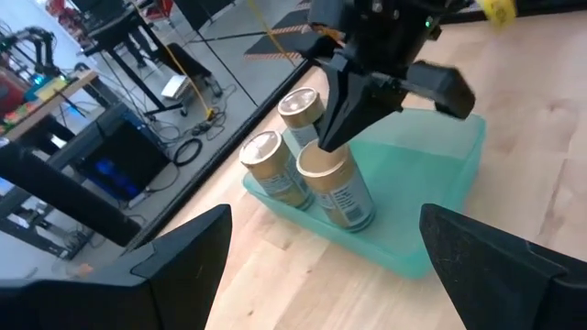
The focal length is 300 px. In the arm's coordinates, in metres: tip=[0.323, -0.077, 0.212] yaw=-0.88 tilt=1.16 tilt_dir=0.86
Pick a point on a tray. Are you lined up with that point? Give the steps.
Tray: at (416, 151)
Spot straight below the gripper: below the image
Offset right in the image: about 0.078 m
Offset up in the image: about 0.238 m
Image right, in the arm's axes = (cos(yaw), sin(yaw)) = (cos(-0.88), sin(-0.88)) = (0.637, -0.771)
Image up, in the arm's axes = (-sin(yaw), cos(yaw)) = (0.771, 0.637)
Move = offset right * image right + offset up * image up = 0.078 * (0.637, -0.771) + 0.238 * (0.771, 0.637) = (0.233, 0.091) m
Target = tip + move = (0.323, -0.077) + (0.233, 0.091) = (0.556, 0.014) m
Distance to move = sqrt(0.233^2 + 0.091^2) = 0.250 m
Lined up (within 0.02 m)? 0.250 >= 0.02, so no
